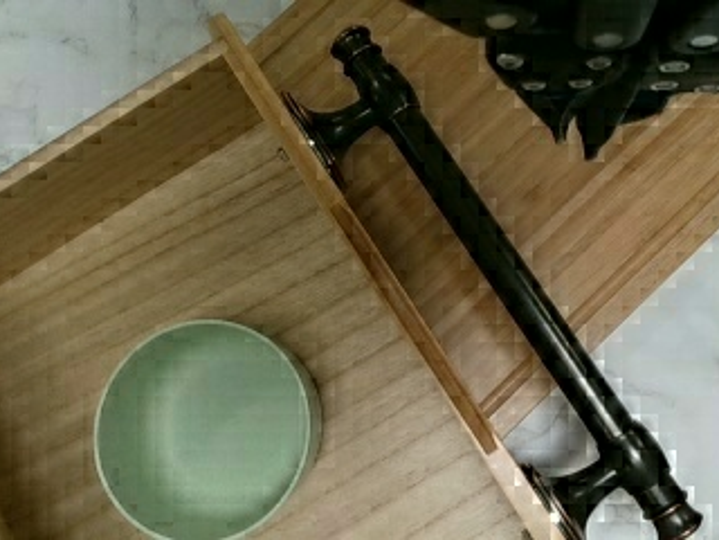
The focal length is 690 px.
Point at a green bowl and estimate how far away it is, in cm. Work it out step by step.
Location: (207, 437)
Edge pixels: (115, 371), (289, 493)
Apparent size = √((289 − 115)² + (493 − 371)²) = 213 px
Real size ≈ 11.4 cm
Depth = focal length × real size / apparent size = 690 × 11.4 / 213 = 36.9 cm
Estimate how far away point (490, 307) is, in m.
0.429
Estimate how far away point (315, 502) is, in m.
0.396
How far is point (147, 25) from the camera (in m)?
0.466
